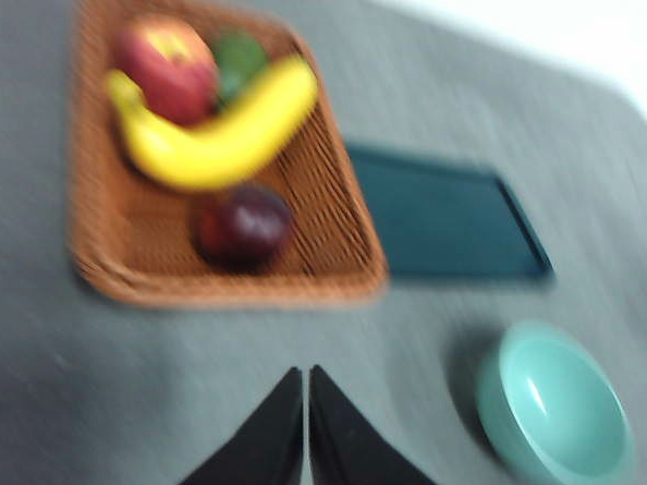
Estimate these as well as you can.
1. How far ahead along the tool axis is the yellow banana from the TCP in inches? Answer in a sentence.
It's 9.4 inches.
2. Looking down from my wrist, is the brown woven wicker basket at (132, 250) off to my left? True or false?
True
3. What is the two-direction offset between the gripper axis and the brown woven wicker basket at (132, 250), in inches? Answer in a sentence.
It's 4.5 inches to the left and 1.3 inches down.
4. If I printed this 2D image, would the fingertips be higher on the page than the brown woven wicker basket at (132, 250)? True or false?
False.
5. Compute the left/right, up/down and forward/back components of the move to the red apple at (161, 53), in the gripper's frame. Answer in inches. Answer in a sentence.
The fingertips will meet the red apple at (161, 53) after a gripper-frame move of 3.9 inches to the left, 3.4 inches up and 10.2 inches forward.
